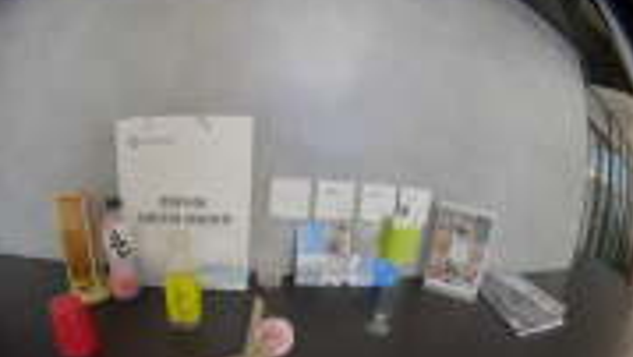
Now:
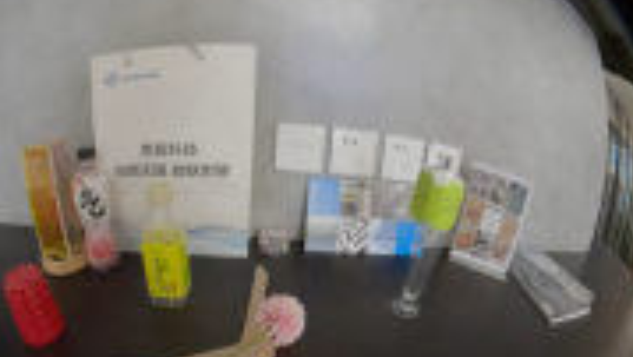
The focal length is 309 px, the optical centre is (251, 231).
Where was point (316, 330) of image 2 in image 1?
[303, 344]
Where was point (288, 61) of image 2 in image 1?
[279, 125]
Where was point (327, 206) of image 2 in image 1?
[313, 247]
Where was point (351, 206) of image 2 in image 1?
[334, 246]
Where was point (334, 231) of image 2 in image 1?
[319, 267]
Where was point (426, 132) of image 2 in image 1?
[400, 178]
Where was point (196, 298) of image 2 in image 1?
[206, 322]
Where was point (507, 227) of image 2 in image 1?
[475, 256]
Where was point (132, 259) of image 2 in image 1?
[151, 292]
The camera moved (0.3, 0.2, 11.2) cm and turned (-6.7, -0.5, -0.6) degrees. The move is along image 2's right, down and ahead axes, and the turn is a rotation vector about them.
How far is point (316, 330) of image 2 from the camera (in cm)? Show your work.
Match in image 1: (303, 344)
Lens distortion: too large to triangulate
Depth ≈ 38.7 cm
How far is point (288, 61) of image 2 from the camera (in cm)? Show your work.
Match in image 1: (279, 125)
Lens distortion: too large to triangulate
Depth ≈ 47.5 cm
